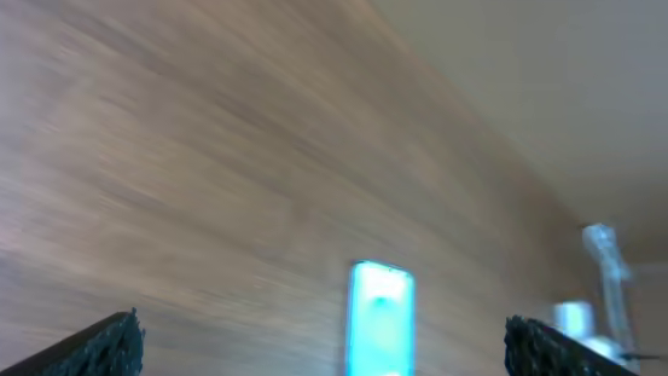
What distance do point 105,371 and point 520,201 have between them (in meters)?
0.63

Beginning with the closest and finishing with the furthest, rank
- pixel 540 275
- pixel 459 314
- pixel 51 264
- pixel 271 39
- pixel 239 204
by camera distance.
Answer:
pixel 51 264
pixel 239 204
pixel 271 39
pixel 459 314
pixel 540 275

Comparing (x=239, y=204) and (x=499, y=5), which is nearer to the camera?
(x=239, y=204)

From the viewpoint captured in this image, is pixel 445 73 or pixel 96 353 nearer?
pixel 96 353

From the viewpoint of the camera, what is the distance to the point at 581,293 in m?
0.70

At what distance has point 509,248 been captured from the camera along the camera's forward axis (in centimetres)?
54.4

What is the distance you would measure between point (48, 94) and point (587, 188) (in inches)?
31.35

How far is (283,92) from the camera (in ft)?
1.08

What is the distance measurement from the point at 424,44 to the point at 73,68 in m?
0.40

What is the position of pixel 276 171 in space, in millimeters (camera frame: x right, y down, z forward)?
(-44, -13, 300)

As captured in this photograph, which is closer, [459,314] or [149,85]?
[149,85]

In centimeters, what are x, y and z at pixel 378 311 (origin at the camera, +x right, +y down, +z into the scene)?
(3.7, 10.3, 32.3)

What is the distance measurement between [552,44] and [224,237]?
445mm

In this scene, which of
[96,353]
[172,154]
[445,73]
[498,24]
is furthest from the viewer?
[445,73]

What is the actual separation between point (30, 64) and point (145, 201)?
0.09m

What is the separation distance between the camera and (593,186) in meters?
0.70

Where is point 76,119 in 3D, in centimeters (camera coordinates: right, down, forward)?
(-14.2, -3.8, 21.4)

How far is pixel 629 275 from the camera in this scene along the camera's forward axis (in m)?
0.93

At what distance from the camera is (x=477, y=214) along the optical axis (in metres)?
0.51

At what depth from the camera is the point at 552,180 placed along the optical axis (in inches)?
27.95

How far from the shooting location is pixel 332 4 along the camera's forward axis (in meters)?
0.41

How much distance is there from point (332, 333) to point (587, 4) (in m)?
0.43

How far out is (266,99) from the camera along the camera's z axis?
1.029 ft
